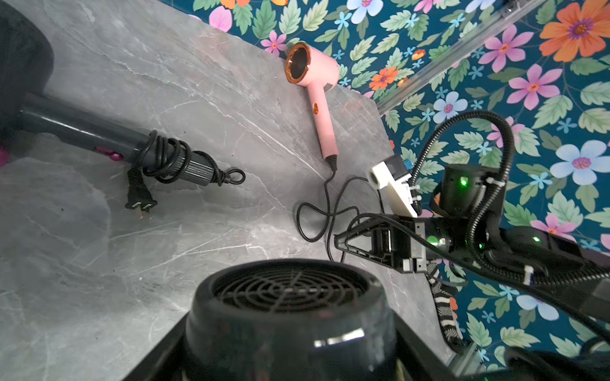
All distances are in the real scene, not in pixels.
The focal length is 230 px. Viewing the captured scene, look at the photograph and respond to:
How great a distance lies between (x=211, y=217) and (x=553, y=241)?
1.274 feet

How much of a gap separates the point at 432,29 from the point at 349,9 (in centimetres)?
25.9

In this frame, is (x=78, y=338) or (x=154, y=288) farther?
(x=154, y=288)

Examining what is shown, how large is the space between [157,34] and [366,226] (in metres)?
0.405

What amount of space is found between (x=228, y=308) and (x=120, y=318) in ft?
0.721

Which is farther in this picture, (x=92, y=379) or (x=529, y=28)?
(x=529, y=28)

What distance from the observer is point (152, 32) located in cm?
33.0

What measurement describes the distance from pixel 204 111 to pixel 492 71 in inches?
28.88

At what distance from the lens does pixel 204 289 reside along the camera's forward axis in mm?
74

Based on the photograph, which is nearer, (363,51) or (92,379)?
(92,379)

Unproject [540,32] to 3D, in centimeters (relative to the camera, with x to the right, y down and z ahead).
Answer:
(55.5, -34.8, 56.3)

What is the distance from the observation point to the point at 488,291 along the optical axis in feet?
2.088

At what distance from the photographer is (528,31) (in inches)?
22.69

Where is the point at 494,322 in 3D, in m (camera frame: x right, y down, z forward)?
(0.507, 0.332, 0.628)

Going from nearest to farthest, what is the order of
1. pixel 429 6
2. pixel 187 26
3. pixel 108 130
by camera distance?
pixel 108 130 → pixel 187 26 → pixel 429 6

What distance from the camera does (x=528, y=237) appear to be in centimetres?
25.8

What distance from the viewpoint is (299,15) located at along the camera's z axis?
466 mm

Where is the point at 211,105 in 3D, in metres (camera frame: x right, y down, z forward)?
(-0.148, -0.126, 0.354)

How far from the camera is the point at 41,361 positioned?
0.166 metres

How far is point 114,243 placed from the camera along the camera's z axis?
22.0 cm

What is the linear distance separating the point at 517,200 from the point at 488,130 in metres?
0.185

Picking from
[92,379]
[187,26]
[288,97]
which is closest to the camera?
[92,379]

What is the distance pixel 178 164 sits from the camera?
9.99 inches
